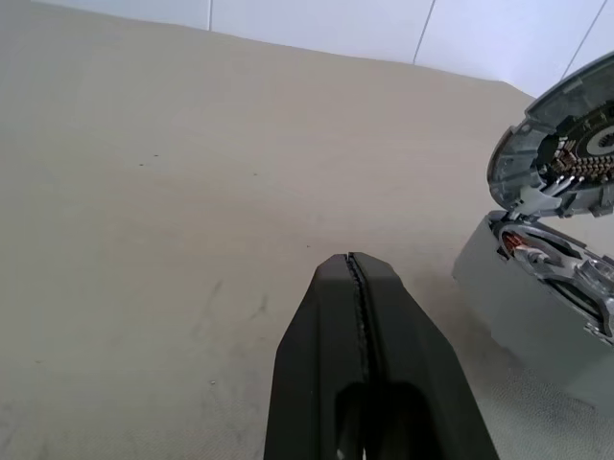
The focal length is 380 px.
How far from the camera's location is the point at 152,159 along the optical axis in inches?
9.13

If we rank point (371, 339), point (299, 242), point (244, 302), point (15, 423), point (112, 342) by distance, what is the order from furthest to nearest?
point (299, 242), point (244, 302), point (112, 342), point (15, 423), point (371, 339)

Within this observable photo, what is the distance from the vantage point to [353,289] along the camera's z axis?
0.076 m

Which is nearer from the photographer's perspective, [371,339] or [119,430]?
[371,339]

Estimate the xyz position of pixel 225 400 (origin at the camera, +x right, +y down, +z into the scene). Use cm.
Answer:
(-2.7, 5.5, 12.6)

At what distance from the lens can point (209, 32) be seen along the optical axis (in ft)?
1.956

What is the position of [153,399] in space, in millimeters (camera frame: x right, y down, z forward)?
(-50, 53, 121)

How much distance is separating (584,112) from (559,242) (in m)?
0.056

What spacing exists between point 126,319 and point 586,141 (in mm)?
185

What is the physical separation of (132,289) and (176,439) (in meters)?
0.066

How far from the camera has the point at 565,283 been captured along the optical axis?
0.134m

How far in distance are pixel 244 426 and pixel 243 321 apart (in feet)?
0.141

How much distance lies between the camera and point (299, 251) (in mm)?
195

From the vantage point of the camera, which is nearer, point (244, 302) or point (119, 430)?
point (119, 430)

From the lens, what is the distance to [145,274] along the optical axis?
0.162m

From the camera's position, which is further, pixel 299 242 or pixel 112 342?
pixel 299 242

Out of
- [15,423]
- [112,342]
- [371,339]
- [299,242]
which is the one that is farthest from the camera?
[299,242]

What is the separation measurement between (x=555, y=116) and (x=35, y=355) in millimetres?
197

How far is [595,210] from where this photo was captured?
0.517 feet

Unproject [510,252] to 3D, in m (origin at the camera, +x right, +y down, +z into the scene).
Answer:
(0.077, 0.007, 0.143)

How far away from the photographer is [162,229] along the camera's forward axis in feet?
0.605

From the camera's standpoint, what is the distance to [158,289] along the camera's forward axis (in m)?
0.157

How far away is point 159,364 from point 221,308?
3.3 cm
